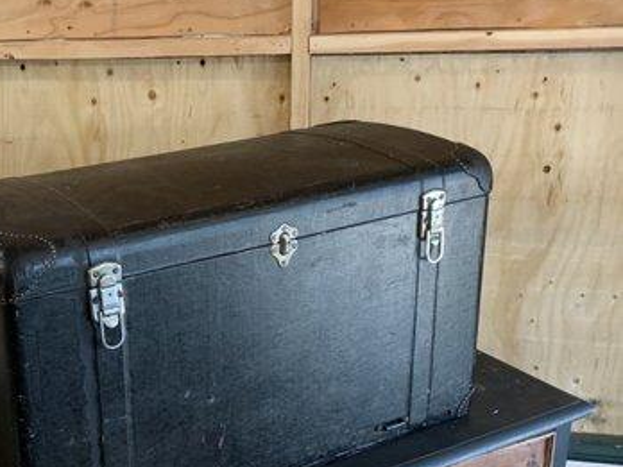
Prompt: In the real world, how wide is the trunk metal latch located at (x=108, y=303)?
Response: around 5 cm

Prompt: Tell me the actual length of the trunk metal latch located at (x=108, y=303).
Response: around 12 cm

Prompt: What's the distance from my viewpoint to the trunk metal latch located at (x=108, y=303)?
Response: around 196 cm

